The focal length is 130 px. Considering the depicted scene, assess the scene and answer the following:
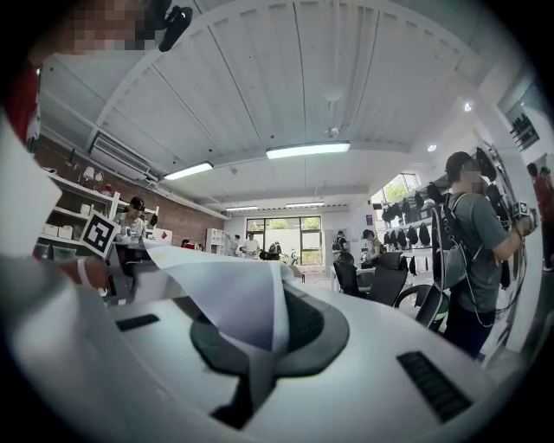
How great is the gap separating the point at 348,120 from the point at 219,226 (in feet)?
19.122

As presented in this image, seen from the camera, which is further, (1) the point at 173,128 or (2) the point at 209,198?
(2) the point at 209,198

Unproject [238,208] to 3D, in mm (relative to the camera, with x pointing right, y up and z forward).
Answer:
(-1331, 301, 4486)

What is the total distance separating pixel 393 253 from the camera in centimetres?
104.1

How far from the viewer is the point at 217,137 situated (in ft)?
5.888

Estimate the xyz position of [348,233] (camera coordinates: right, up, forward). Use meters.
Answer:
(2.759, -0.635, 4.597)

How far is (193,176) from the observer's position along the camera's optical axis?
2.821 metres

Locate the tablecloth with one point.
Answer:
[220,298]

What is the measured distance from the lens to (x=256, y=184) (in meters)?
3.447

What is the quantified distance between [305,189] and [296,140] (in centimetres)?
193.3

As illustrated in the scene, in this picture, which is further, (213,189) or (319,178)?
(213,189)

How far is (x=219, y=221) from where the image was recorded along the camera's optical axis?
570.4cm

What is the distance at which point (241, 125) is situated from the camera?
5.364 ft

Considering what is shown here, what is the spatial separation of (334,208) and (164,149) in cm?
537.2

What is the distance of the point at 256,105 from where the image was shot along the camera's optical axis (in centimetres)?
132.3

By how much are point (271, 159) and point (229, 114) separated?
3.805 feet

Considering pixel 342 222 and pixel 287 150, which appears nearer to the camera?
pixel 287 150

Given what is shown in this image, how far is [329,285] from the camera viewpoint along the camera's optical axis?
3479mm
